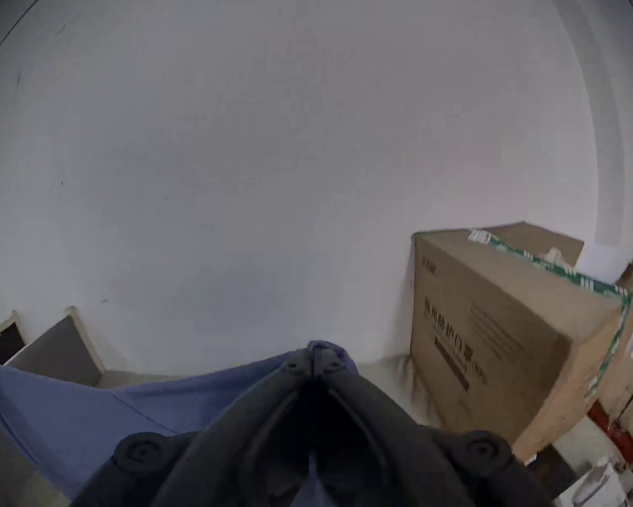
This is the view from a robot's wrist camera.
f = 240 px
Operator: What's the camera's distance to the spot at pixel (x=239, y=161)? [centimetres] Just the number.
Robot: 67.9
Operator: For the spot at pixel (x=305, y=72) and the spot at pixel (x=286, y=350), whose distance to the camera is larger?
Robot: spot at pixel (x=286, y=350)
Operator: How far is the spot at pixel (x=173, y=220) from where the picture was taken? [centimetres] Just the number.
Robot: 71.4
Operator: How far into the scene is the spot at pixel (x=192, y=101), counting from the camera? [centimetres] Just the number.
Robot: 60.7
